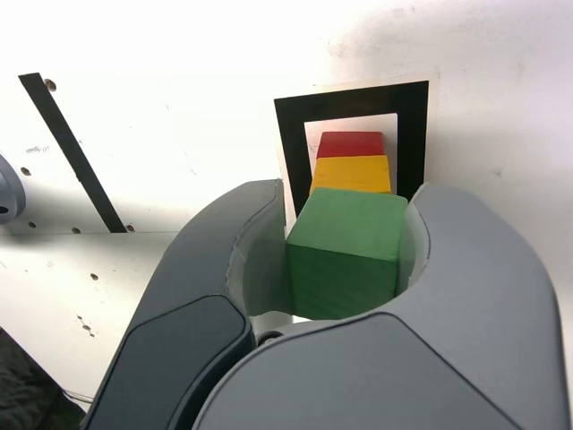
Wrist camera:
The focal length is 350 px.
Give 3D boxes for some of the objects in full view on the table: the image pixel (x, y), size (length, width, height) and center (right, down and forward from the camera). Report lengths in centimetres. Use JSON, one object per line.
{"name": "red block", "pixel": [331, 143], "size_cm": [3.9, 0.6, 3.3], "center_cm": [4.2, -4.8, 22.4]}

